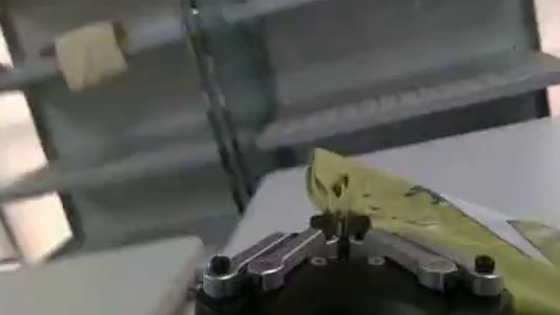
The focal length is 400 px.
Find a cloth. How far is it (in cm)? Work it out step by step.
Pixel: (90, 53)
Edges: (59, 67), (124, 42)
Apparent span = √((124 - 59)² + (67 - 42)²) = 70 px
Actual span ≈ 20.1 cm
Distance from the camera = focal length · actual span / apparent span = 400 · 20.1 / 70 = 114.9 cm
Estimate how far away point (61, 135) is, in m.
1.595
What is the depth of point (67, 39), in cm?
112.2
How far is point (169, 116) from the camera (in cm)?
154.0
